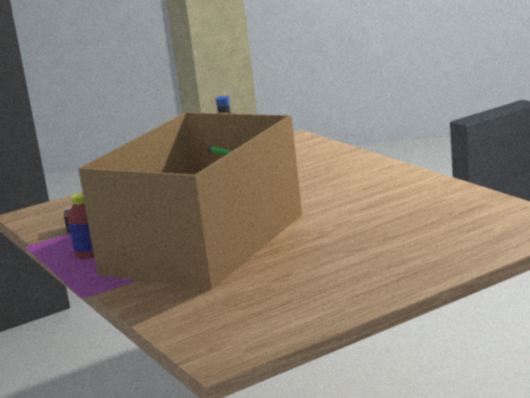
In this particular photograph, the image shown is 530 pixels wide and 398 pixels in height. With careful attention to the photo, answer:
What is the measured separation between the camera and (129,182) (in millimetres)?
1840

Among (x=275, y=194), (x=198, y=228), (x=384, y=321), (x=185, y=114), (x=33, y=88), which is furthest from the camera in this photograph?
(x=33, y=88)

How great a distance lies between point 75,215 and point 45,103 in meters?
2.780

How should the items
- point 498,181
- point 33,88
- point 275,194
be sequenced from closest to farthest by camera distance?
1. point 275,194
2. point 498,181
3. point 33,88

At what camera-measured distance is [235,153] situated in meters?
1.882

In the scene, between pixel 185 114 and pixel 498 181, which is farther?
pixel 498 181

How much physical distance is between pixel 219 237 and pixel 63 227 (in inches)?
21.06

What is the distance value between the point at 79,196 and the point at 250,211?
1.172ft

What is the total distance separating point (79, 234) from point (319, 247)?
1.587ft

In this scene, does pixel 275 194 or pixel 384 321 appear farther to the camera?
pixel 275 194

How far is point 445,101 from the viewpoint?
459.7 cm

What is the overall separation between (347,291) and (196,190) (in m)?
0.319

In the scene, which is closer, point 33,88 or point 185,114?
point 185,114

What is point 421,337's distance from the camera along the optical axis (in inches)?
113.10

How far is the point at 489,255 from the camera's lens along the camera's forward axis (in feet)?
6.042

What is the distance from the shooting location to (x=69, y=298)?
3.407 m

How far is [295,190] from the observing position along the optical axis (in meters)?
2.110

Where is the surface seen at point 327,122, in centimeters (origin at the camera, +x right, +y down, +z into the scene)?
(28.9, -35.4, 465.5)

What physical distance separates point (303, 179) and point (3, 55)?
3.774 feet

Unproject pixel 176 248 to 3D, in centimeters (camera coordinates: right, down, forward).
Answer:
(-16.1, 9.0, 184.2)

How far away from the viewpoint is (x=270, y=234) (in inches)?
79.73

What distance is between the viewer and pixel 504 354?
2.729 meters

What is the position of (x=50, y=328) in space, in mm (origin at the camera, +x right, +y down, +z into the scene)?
(-680, 412, 3199)
